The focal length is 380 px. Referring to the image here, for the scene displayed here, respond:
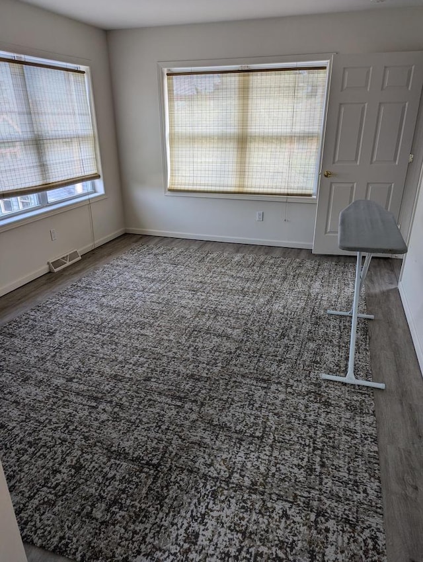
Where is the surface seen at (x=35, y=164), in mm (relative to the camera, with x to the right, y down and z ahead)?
(-1680, -1106, 3646)

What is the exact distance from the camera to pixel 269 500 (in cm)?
159

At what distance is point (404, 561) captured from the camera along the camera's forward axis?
4.50 feet

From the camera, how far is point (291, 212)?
454cm

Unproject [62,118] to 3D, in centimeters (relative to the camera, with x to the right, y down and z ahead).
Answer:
(-153, -167, 393)

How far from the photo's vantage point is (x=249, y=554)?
54.7 inches

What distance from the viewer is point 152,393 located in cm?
222

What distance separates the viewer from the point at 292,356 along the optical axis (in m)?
2.58

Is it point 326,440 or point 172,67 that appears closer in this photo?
point 326,440

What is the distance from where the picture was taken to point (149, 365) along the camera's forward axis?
2473mm

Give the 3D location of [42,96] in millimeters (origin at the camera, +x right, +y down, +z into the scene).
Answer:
(-1605, -1756, 3635)

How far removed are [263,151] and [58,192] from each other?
2.34 metres

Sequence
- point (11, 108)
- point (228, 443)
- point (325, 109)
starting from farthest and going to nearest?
point (325, 109)
point (11, 108)
point (228, 443)

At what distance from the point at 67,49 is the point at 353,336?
3.88 m

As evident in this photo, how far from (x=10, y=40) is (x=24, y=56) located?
0.19 meters

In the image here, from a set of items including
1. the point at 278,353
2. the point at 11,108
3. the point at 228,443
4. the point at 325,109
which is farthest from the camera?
the point at 325,109

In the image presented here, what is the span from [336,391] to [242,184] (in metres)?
3.01

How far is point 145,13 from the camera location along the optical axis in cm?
369

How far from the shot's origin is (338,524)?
58.7 inches

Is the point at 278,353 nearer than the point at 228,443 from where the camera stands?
No

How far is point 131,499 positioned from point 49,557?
0.34 metres

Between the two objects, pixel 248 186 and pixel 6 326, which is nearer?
pixel 6 326

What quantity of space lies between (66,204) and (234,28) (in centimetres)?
259
